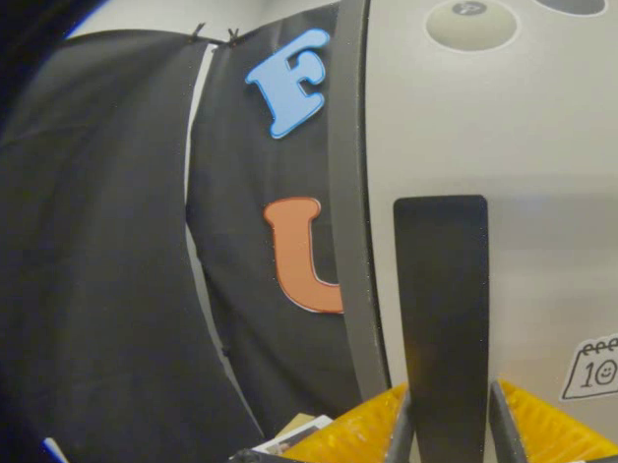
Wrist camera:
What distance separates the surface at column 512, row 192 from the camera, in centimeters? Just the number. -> 12.1
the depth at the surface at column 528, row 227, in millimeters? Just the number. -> 118
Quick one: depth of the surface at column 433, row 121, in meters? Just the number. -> 0.139
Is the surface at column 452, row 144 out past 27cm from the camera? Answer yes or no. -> No.
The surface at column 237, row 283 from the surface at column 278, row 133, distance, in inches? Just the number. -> 18.7
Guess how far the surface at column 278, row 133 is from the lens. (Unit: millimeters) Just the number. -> 850
